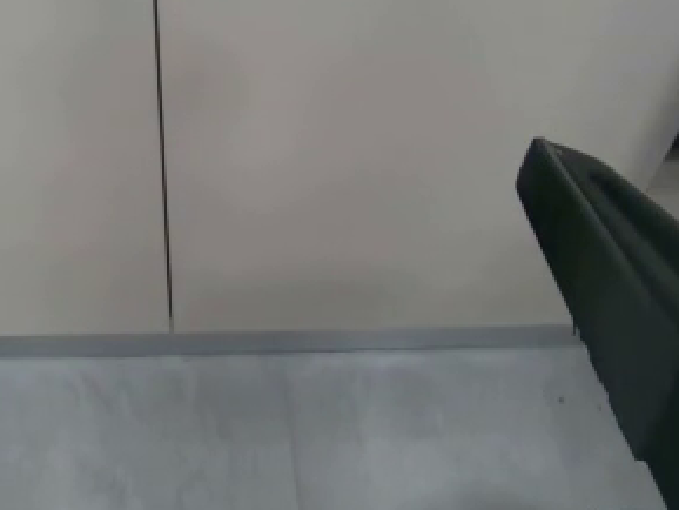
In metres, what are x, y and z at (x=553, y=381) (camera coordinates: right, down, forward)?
(0.223, 0.136, 0.907)

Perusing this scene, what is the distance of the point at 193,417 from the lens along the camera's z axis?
31.49 inches

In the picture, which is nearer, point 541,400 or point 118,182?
point 118,182

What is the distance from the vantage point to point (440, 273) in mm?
726

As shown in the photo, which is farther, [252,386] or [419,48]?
[252,386]

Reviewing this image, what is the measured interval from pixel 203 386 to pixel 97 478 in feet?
0.479

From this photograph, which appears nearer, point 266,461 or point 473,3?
point 473,3

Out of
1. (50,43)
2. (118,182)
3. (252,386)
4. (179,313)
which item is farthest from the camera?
(252,386)

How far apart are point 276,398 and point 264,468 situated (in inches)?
3.15

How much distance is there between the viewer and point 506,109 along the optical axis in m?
0.592

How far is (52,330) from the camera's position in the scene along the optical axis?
700mm

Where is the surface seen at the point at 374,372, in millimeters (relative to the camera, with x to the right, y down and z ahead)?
(33, 127, 873)

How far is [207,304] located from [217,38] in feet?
0.929

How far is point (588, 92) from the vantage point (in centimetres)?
59.5

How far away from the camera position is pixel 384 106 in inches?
22.37

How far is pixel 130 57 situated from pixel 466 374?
0.547 meters

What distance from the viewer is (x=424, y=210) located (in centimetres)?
65.9

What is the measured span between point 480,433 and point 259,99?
1.527ft

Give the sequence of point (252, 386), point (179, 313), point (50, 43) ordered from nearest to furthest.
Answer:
point (50, 43)
point (179, 313)
point (252, 386)

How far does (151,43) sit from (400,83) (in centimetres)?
17.7

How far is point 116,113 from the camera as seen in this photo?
0.529 metres

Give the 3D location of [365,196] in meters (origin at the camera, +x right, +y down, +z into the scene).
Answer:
(0.018, -0.048, 0.635)

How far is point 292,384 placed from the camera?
2.775 ft
